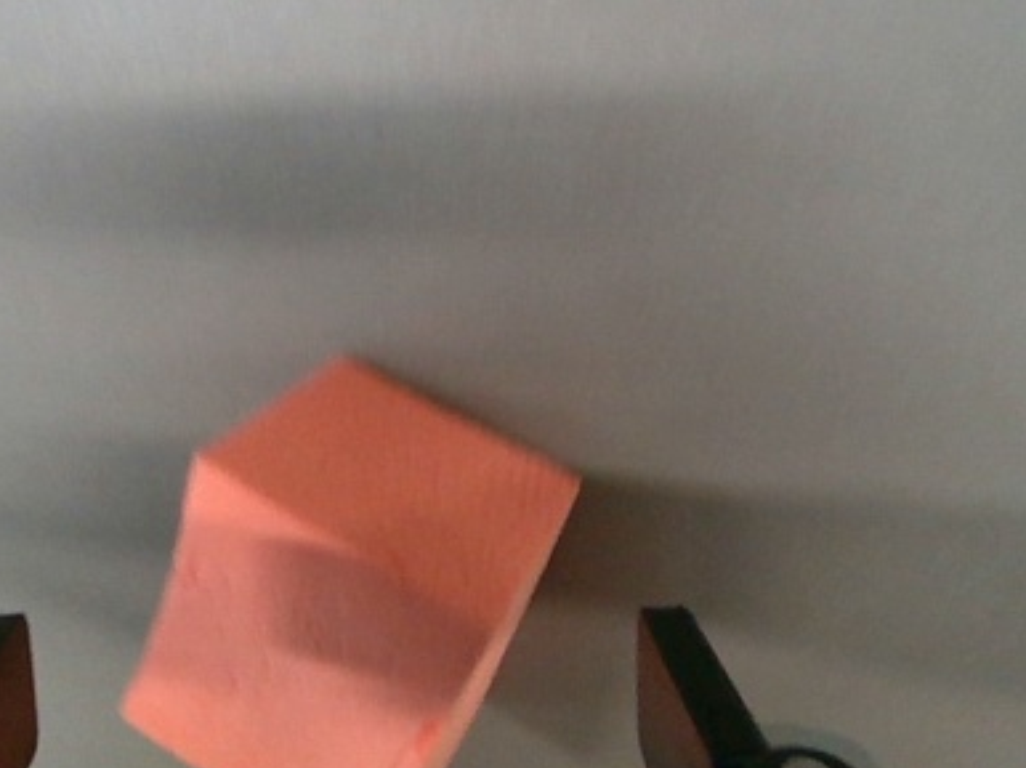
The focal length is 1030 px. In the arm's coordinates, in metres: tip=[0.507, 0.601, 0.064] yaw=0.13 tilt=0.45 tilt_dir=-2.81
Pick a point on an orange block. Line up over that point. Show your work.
Orange block: pixel (346, 649)
Where the gripper would land: (356, 611)
Offset right in the picture ≈ -0.002 m
Offset up in the picture ≈ -0.008 m
Picture right, in the arm's axes = (cos(yaw), sin(yaw)) = (cos(0.13), sin(0.13)) = (0.992, 0.130)
Picture up, in the arm's axes = (-sin(yaw), cos(yaw)) = (-0.130, 0.992)
Move = offset right × picture right + offset up × picture up = -0.002 × (0.992, 0.130) + (-0.008) × (-0.130, 0.992) = (-0.001, -0.008) m
Target = tip + move = (0.507, 0.601) + (-0.001, -0.008) = (0.506, 0.593) m
Length of the move = √((-0.001)² + (-0.008)²) = 0.008 m
Lined up already (within 0.02 m)? 0.008 < 0.02, so yes
